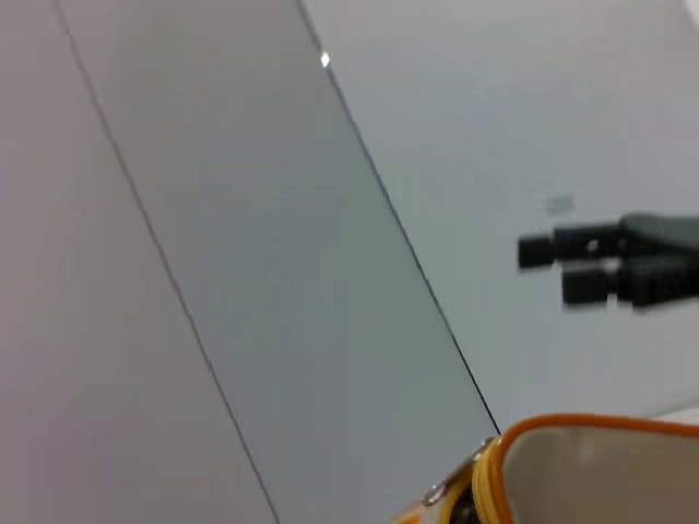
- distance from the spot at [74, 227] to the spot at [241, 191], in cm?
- about 20.1 cm
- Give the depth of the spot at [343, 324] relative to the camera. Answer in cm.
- about 72.0 cm
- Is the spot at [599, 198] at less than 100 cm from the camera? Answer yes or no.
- yes
